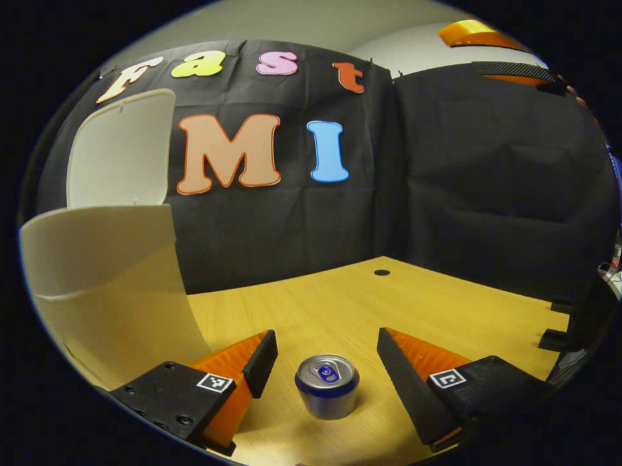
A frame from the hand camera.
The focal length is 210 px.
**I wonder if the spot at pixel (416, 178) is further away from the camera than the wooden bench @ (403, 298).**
Yes.

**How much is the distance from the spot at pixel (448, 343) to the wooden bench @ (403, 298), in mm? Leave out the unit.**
199

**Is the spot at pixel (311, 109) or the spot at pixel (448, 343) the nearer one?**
spot at pixel (448, 343)

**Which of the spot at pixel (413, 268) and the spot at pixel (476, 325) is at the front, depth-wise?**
spot at pixel (476, 325)

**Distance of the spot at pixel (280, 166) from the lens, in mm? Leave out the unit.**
658

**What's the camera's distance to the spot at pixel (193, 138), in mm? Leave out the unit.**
497

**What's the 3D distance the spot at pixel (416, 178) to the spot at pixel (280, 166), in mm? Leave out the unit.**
591

